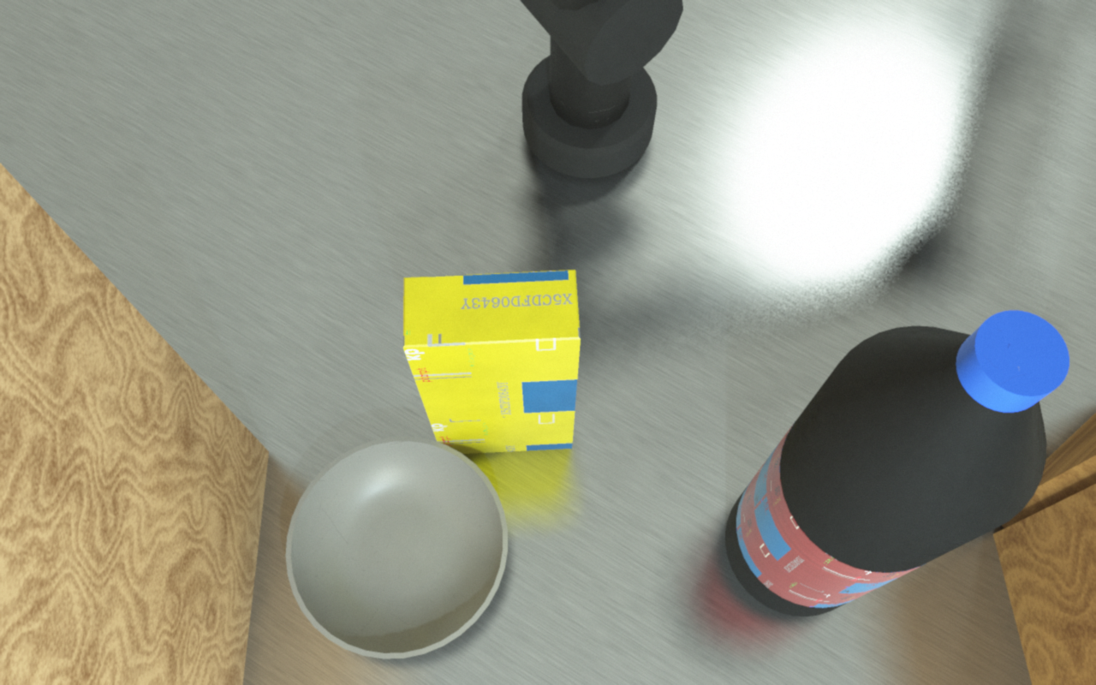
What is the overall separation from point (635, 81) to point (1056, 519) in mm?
389

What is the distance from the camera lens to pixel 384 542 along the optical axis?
598 mm

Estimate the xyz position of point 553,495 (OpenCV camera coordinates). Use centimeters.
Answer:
(0.3, 9.6, 61.4)

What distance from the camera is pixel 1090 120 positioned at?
72.2 cm

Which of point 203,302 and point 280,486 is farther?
point 203,302

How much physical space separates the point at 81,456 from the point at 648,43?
1.312 ft

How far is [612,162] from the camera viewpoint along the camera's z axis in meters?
0.685

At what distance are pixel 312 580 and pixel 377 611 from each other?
0.043m

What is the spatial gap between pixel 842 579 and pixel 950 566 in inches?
6.56

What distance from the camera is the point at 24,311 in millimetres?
333

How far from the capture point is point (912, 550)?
1.299 feet

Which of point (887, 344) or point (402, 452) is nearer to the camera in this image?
point (887, 344)

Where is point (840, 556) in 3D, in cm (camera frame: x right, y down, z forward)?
(13.1, 9.6, 43.7)

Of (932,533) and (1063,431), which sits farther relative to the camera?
(1063,431)

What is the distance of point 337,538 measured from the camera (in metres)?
0.596

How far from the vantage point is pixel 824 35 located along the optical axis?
753mm

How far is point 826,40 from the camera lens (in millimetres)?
751
